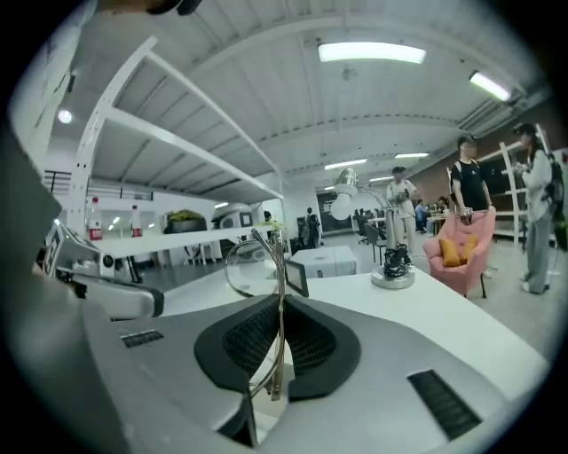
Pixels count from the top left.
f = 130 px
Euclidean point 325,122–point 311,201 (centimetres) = 234.4
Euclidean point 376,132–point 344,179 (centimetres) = 365.5
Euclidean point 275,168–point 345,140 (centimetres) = 229.2
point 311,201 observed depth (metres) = 4.179
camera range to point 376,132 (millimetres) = 2420
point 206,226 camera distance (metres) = 0.950
